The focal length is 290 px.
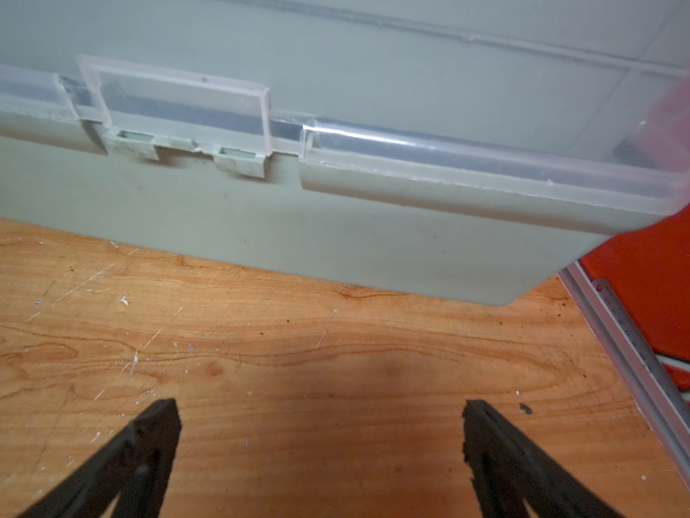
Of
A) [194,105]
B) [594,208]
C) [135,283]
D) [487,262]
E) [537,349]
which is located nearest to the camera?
[194,105]

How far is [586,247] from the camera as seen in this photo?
0.503 feet

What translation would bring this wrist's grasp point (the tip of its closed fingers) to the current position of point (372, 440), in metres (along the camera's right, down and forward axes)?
(0.021, 0.043, 0.065)

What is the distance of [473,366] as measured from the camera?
196 mm

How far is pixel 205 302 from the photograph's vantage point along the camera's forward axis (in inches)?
7.53

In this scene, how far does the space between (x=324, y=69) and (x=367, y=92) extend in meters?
0.020

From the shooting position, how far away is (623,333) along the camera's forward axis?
0.917 feet

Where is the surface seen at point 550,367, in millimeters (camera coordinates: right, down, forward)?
(135, 67, 204)

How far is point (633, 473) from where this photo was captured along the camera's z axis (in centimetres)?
17.4

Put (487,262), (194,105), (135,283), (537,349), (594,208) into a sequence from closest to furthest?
1. (194,105)
2. (594,208)
3. (487,262)
4. (135,283)
5. (537,349)

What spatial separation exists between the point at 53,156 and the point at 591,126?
252mm

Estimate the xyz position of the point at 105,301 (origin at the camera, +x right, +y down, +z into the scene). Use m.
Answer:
(-0.159, 0.026, 0.180)

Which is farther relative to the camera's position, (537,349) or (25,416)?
(537,349)

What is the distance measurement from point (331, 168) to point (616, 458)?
0.720 ft

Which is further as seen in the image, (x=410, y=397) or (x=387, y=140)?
(x=410, y=397)

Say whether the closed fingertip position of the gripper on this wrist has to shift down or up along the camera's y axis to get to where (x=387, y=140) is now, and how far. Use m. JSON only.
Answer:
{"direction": "up", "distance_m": 0.092}

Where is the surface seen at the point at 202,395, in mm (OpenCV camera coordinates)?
(-81, 71, 159)

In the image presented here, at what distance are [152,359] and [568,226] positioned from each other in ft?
0.752

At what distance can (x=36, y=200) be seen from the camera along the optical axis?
168 mm

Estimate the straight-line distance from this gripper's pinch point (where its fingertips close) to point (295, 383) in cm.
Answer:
8.1

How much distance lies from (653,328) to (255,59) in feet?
1.198

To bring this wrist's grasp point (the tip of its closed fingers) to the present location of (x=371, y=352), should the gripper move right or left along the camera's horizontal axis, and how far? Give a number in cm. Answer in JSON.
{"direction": "right", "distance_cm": 2.2}

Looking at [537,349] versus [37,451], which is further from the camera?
[537,349]

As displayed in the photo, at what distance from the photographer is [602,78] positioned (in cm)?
11.8

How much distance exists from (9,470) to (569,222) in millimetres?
280

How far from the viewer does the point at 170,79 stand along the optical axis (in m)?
0.098

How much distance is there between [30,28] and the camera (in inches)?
4.22
